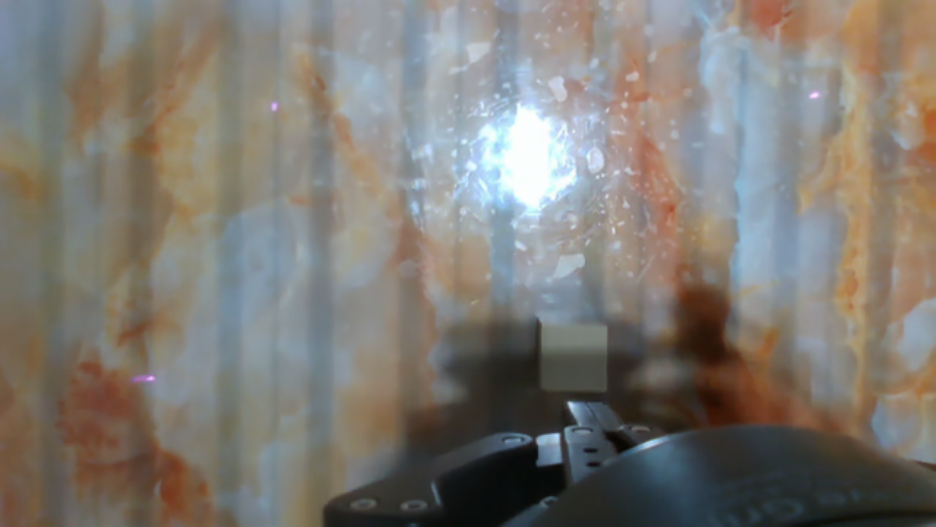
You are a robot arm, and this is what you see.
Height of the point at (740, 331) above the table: 0.000 m
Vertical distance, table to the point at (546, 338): 0.028 m
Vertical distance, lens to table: 0.327 m
